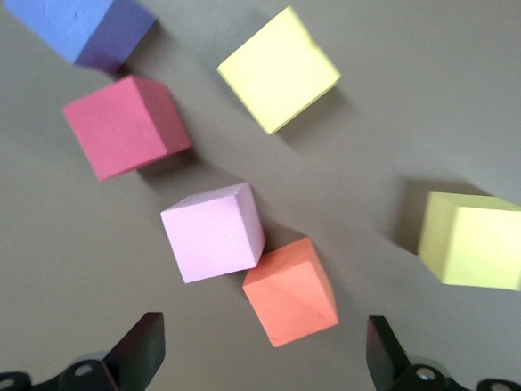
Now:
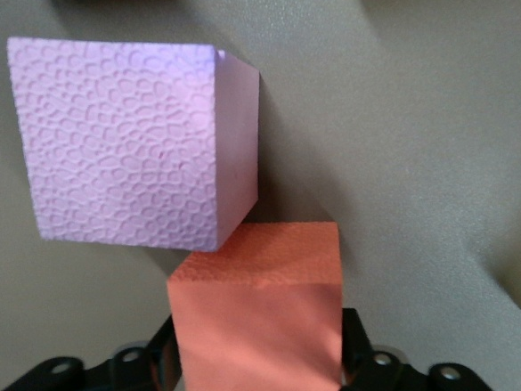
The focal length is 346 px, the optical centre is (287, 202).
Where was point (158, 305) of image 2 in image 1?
[231, 311]
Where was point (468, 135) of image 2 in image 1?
[352, 180]
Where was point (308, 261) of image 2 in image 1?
[294, 260]
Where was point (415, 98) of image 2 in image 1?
[322, 172]
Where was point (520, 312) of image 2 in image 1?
[414, 255]
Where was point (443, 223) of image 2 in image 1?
[357, 223]
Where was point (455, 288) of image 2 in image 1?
[377, 253]
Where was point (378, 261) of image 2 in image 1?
[334, 252]
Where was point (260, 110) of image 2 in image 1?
[254, 198]
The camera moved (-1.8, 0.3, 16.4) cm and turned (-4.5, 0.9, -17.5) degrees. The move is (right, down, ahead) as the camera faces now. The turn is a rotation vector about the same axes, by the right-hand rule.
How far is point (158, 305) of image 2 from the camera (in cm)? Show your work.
Same point in image 1: (231, 311)
Lens distortion: small
Without the rotation = (231, 311) rotated by (4.5, -0.9, 17.5) degrees = (201, 260)
Parallax in y = 260 - 305 = -45 px
Pixels from centre = 260 - 202 = 58 px
Depth = (focal length × move down - pixels from centre × move ahead) / parallax = (346 × 0.3 - 58 × 16.4) / (-45) = (103.8 - 951.2) / (-45) = -847.4 / (-45) = 18.8 cm
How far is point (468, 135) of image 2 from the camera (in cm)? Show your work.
Same point in image 1: (352, 180)
Lens distortion: small
Without the rotation = (352, 180) rotated by (4.5, -0.9, 17.5) degrees = (355, 173)
Parallax in x = 355 - 468 = -113 px
Pixels from centre = 355 - 287 = 68 px
Depth = (focal length × move right - pixels from centre × move ahead) / parallax = (346 × (-1.8) - 68 × 16.4) / (-113) = (-622.8 - 1115.2) / (-113) = -1738 / (-113) = 15.4 cm
